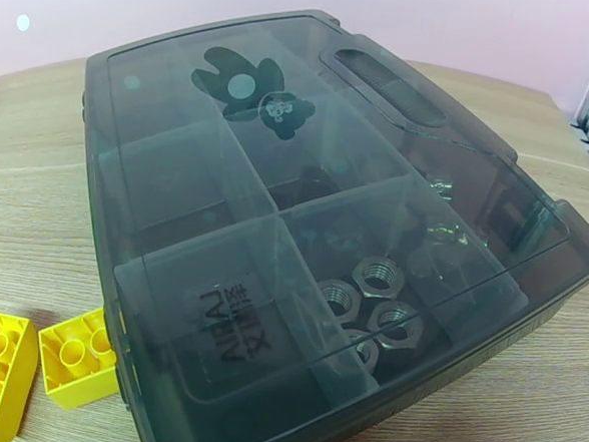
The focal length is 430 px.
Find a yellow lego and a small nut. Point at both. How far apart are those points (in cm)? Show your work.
Yellow lego: pixel (78, 358), depth ~ 14.8 cm
Small nut: pixel (379, 278), depth ~ 13.6 cm
Offset across the image ~ 12.4 cm
Depth offset = 14.8 - 13.6 = 1.2 cm
Straight-line distance = sqrt(offset across the image**2 + depth offset**2) = sqrt(12.4**2 + 1.2**2) = 12.5 cm
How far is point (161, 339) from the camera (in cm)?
11.6
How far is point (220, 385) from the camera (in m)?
0.11
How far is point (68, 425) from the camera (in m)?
0.15
